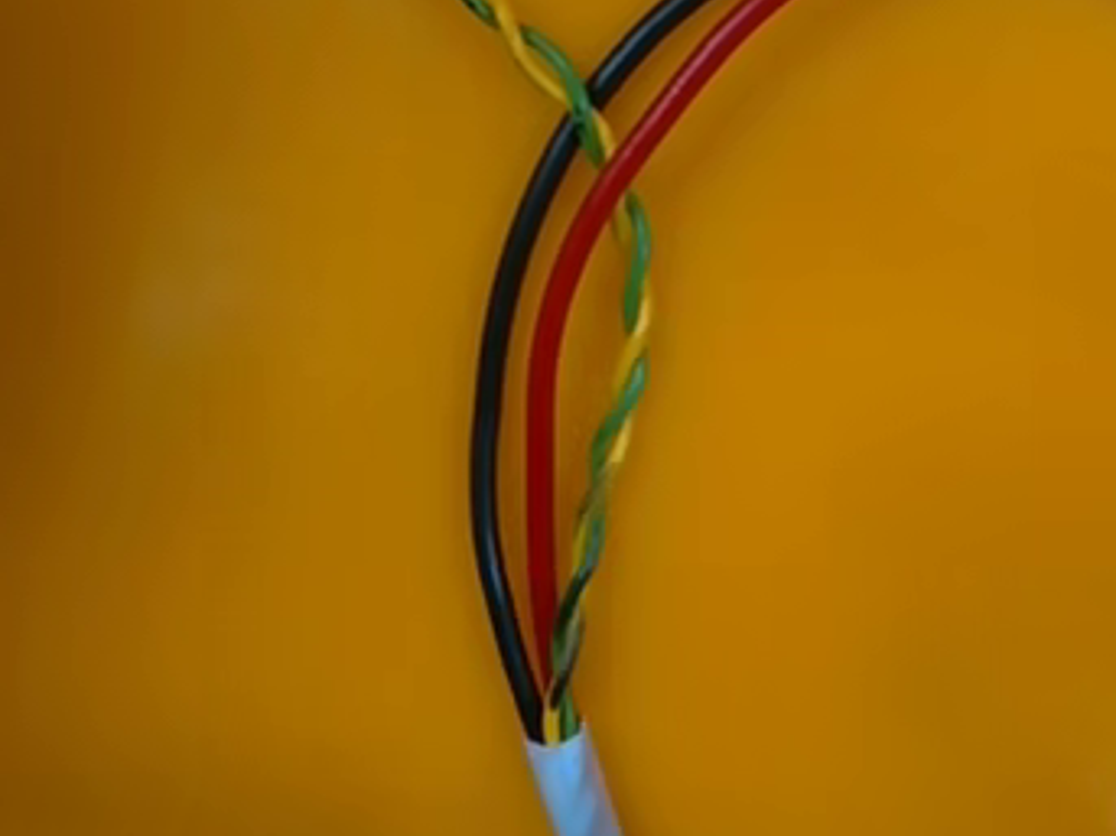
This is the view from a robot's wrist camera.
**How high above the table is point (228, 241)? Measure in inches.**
0.0 inches.

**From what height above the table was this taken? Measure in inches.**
3.5 inches.

